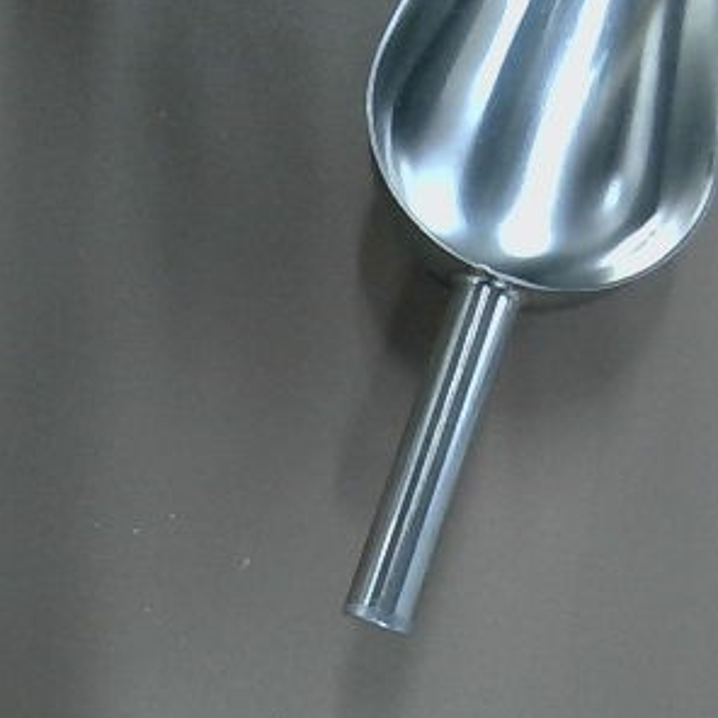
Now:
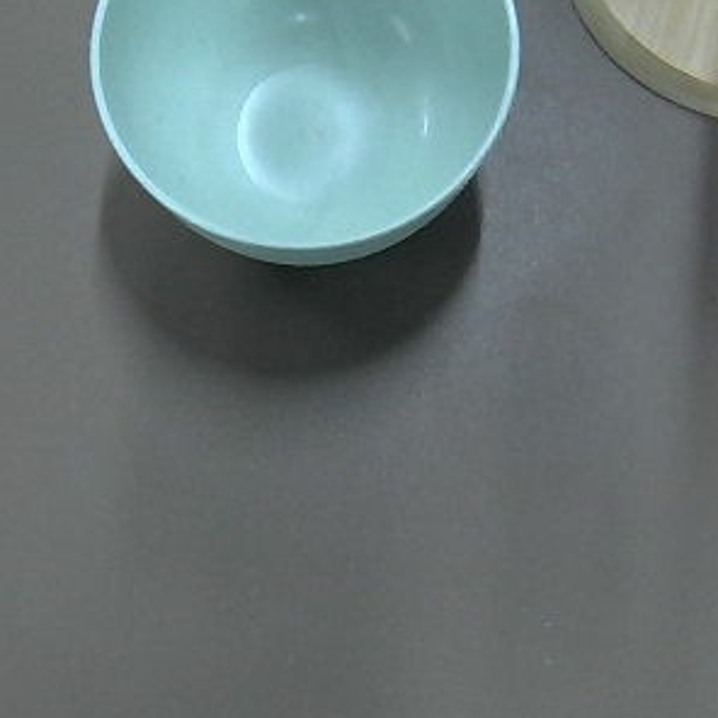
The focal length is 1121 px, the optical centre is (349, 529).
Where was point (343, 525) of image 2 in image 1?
out of view
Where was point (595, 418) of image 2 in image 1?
out of view
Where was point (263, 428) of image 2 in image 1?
out of view
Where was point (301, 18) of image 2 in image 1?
out of view
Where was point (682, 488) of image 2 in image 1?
[0, 168]
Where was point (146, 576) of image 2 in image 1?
out of view
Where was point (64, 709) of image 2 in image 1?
out of view
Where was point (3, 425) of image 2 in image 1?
out of view
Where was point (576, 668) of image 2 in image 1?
out of view
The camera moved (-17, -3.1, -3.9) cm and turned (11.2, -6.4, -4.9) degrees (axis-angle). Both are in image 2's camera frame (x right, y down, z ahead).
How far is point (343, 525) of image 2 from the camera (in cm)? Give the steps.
Same point in image 1: out of view, so can't triangulate
Depth by eye: about 38.3 cm
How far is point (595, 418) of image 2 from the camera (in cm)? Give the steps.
Same point in image 1: out of view, so can't triangulate
Depth by eye: about 38.7 cm
